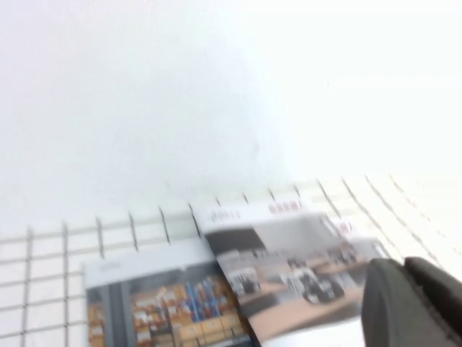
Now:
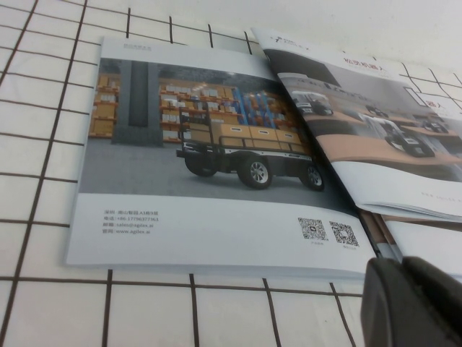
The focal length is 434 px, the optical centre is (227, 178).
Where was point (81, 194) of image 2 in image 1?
out of view
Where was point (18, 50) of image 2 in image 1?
[28, 304]
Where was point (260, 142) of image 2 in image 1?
[210, 337]
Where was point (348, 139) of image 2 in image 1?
[272, 313]
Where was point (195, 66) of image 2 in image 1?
[155, 269]
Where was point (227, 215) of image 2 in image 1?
out of view
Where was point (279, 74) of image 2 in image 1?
[217, 258]
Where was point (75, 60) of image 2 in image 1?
[69, 298]
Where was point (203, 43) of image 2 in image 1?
[160, 237]
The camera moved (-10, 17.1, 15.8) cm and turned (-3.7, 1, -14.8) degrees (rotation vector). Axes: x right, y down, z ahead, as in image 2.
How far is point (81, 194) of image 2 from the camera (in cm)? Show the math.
In image 1: out of view, so can't triangulate
Estimated depth ≈ 28.9 cm
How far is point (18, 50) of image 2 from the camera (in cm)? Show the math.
In image 1: (28, 304)
Lens distortion: small
Without the rotation = (28, 304) rotated by (3.7, -1, 14.8) degrees = (-1, 220)
Disparity in y = 220 - 50 = 170 px
Pixels from centre = 220 - 178 = 42 px
Depth = (focal length * move down - pixels from centre * move ahead) / disparity = (434 * 17.1 - 42 * 15.8) / 170 = (7421.4 - 663.6) / 170 = 6757.8 / 170 = 39.8 cm
